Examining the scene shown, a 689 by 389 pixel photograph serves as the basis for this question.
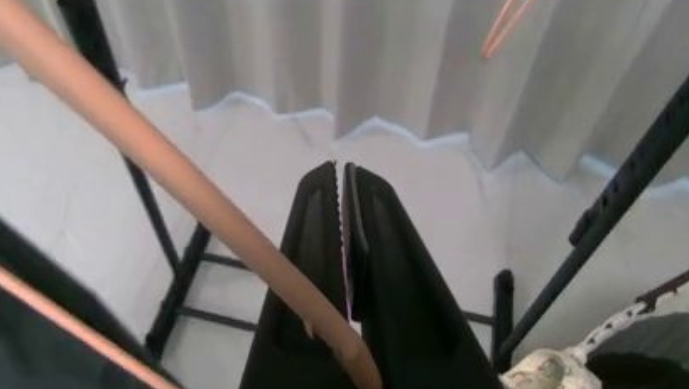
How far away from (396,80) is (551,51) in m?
0.38

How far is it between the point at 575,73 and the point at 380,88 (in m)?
0.46

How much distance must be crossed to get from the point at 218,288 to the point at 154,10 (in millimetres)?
763

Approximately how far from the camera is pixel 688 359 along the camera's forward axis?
1.01 metres

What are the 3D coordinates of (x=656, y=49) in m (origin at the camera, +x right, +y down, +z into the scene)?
(0.642, -0.299, 1.189)

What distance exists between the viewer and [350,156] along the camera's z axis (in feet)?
4.88

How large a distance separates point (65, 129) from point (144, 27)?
14.79 inches

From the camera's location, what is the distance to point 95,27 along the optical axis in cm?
69.9

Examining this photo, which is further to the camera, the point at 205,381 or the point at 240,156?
the point at 240,156

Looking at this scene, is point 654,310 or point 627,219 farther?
point 627,219

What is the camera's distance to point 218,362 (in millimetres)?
1151

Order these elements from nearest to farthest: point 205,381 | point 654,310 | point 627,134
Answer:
point 654,310 < point 205,381 < point 627,134

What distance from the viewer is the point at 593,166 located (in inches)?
58.66

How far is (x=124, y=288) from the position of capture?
4.060 feet

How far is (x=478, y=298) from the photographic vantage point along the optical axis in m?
1.27

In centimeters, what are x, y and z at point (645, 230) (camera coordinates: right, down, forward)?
(73.7, 9.0, 140.6)

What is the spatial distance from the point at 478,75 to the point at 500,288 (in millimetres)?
513

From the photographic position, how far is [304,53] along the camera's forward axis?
56.69 inches

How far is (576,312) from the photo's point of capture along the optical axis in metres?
1.27

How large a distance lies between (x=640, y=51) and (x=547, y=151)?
1.111 ft

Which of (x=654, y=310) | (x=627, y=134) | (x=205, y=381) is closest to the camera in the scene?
(x=654, y=310)

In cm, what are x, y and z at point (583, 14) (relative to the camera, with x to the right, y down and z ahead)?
(48.5, -36.8, 116.3)

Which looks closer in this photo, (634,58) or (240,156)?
(634,58)
